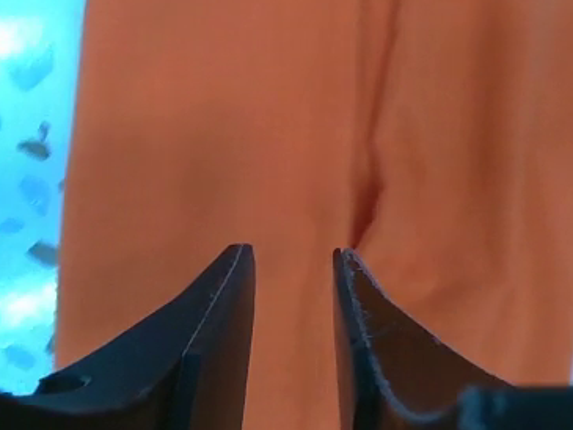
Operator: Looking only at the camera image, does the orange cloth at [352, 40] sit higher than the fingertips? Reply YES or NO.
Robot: YES.
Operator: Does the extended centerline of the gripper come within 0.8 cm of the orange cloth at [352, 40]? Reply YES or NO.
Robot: NO.
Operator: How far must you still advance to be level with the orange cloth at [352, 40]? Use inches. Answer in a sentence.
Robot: The forward offset of the orange cloth at [352, 40] from the gripper's fingertips along the gripper's axis is 3.7 in.
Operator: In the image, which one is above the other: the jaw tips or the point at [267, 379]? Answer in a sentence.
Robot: In the image, the jaw tips are above the point at [267, 379].
